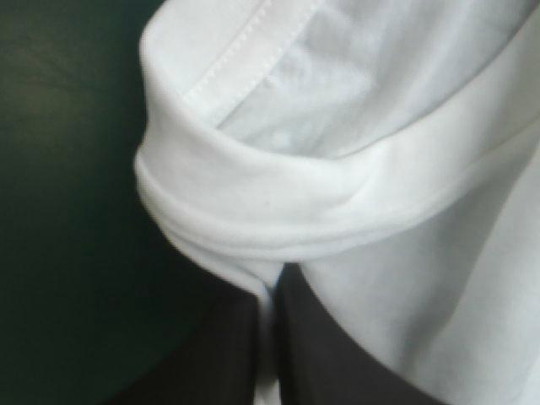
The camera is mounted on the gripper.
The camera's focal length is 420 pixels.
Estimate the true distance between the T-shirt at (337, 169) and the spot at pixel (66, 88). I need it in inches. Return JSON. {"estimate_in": 2.6}
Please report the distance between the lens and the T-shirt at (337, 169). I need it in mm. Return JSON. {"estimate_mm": 104}
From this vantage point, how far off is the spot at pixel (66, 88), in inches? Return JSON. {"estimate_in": 3.6}
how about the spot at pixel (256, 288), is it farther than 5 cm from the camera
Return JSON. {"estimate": true}
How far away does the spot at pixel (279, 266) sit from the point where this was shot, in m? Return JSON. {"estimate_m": 0.108}
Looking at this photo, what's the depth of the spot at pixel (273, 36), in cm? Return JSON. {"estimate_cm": 9.6}
